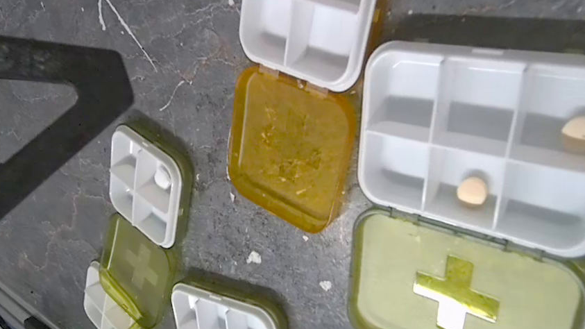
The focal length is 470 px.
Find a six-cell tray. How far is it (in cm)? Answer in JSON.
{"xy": [464, 113], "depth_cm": 17.9}
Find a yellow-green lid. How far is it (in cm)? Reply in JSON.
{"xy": [436, 281], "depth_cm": 22.3}
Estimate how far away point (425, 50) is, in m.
0.18
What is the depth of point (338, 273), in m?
0.26
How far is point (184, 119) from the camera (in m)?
0.30
